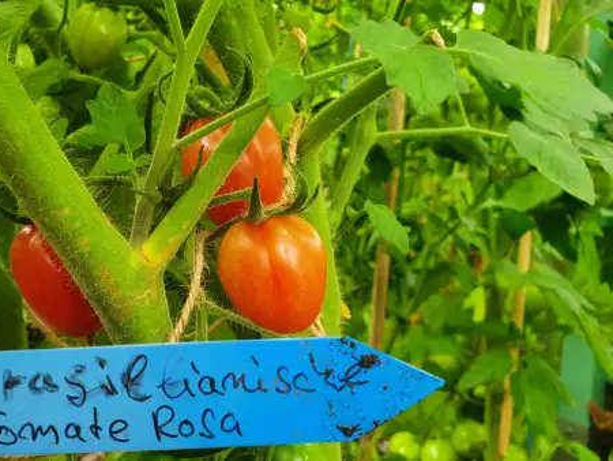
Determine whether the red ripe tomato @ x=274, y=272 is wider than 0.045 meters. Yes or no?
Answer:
No
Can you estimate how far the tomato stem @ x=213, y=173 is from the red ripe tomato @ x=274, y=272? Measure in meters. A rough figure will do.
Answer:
Measured in 3D, the distance from the red ripe tomato @ x=274, y=272 to the tomato stem @ x=213, y=173 is 0.04 meters.
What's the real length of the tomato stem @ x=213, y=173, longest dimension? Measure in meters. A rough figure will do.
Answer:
At full length, the tomato stem @ x=213, y=173 measures close to 0.07 meters.
